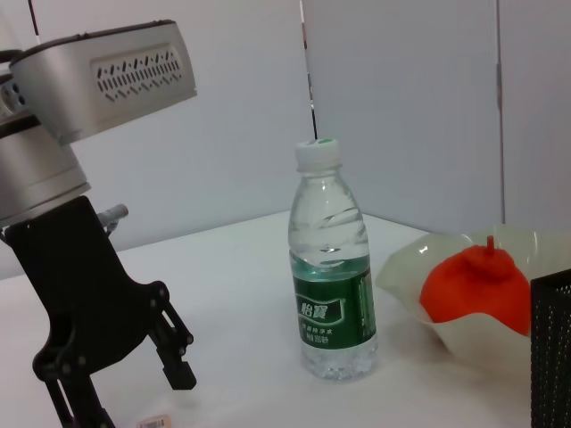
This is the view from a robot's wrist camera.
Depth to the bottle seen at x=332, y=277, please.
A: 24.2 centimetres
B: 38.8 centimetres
B: 38.8 centimetres
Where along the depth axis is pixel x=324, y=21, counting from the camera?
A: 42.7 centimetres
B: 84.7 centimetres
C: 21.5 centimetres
B: 84.7 centimetres
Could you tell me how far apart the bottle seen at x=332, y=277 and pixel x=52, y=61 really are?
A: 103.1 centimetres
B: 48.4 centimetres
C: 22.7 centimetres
C: 22.7 centimetres
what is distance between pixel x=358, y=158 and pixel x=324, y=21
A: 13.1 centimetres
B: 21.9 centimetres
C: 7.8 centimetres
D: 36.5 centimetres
B: 21.9 centimetres
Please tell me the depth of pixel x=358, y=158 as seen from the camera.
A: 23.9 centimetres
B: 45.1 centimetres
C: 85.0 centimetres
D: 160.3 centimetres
C: 85.0 centimetres
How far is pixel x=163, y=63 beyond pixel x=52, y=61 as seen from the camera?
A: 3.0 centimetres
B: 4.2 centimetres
B: 4.2 centimetres
